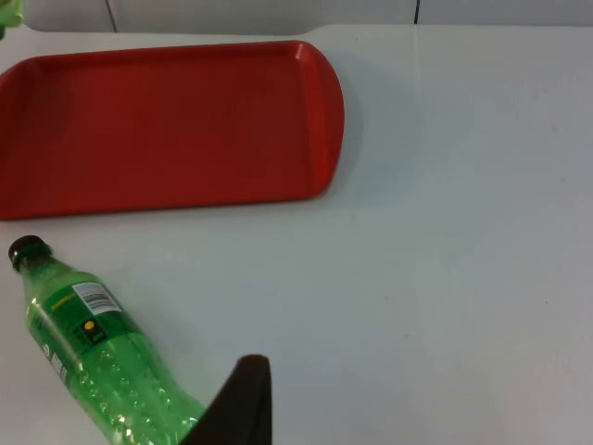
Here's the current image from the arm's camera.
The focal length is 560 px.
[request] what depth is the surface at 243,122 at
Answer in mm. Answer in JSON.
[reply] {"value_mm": 597}
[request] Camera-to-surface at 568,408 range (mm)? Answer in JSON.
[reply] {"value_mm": 391}
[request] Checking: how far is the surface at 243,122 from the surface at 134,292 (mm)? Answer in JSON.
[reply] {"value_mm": 225}
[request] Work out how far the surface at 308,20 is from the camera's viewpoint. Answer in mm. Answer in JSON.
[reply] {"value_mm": 722}
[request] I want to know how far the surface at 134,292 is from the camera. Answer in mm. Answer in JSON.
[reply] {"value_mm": 468}
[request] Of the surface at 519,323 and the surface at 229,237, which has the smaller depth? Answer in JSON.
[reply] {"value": "surface at 519,323"}
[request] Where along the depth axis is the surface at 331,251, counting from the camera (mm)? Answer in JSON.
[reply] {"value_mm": 486}
